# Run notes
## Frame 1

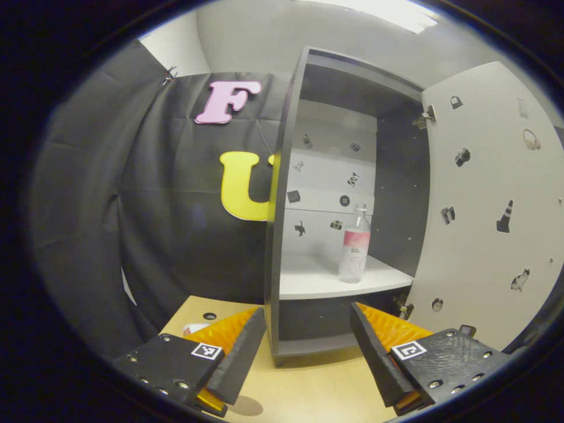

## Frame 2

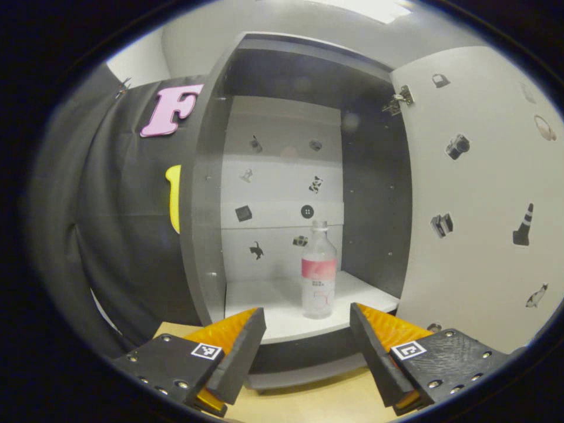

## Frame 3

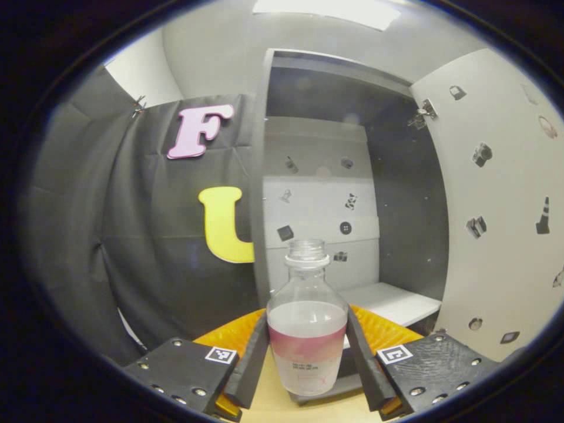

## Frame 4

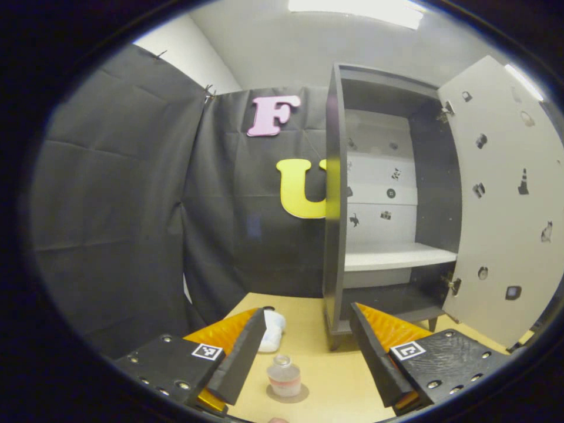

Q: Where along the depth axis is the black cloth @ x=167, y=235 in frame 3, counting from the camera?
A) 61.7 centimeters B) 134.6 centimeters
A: A)
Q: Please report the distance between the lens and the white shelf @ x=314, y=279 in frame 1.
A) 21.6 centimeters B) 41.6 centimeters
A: B)
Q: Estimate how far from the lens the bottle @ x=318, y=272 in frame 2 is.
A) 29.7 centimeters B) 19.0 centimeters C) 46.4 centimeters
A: A)
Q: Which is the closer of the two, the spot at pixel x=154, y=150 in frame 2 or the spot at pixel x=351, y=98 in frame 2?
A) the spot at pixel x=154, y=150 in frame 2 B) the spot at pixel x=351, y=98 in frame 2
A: B)
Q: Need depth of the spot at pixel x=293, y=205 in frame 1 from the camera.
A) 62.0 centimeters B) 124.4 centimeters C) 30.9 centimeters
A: A)
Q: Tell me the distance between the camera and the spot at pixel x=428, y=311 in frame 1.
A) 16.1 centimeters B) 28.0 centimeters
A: B)
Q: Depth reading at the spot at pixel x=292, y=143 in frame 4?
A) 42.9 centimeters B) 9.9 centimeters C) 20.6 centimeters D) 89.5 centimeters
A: D)
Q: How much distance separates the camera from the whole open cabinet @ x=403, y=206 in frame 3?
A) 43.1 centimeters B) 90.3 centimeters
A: A)
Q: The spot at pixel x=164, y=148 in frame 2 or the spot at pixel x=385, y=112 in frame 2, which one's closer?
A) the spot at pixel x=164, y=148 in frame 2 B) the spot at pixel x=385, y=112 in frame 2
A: B)
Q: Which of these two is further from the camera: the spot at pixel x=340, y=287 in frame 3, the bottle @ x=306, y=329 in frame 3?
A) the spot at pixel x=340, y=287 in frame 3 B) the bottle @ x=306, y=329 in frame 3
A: A)
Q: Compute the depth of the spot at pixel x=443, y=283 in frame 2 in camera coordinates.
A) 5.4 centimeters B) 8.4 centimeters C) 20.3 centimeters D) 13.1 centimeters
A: C)
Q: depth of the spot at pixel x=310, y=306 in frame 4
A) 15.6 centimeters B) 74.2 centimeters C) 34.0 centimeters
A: B)
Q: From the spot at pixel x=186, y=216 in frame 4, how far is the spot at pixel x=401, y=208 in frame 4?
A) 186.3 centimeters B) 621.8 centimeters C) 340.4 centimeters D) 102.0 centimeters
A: D)
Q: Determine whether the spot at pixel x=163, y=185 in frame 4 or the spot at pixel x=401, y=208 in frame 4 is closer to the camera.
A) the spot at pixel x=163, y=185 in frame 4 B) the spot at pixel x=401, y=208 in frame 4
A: B)
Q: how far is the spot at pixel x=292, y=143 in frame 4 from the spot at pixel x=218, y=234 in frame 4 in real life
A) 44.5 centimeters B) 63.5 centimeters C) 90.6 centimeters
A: B)
